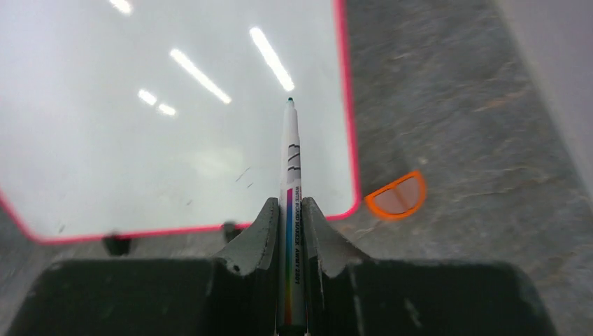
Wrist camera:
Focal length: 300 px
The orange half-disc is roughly 3.8 cm across.
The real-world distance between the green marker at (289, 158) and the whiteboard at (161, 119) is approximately 19.2 cm.
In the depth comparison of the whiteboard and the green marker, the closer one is the green marker.
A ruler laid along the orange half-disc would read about 6.4 cm.
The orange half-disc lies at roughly 32.0 cm from the camera.
